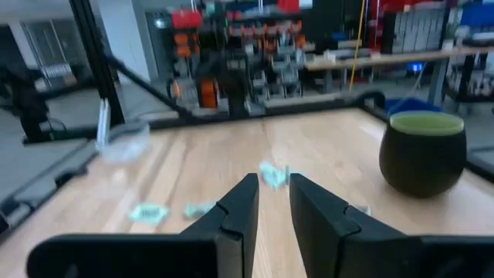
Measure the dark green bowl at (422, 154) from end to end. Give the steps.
Physical size: about 12.7 cm
Edges: (422, 111), (422, 197)
Size in pixels = 197 - 111 = 86 px
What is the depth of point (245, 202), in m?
0.076
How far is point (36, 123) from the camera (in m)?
0.690
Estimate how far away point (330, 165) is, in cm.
46.7
